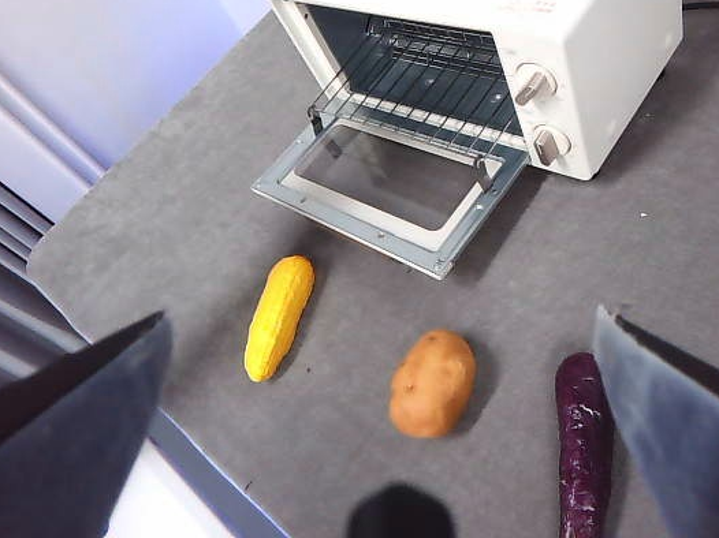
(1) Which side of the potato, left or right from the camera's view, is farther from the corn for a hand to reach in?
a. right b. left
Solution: a
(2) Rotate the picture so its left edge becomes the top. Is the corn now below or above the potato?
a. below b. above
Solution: b
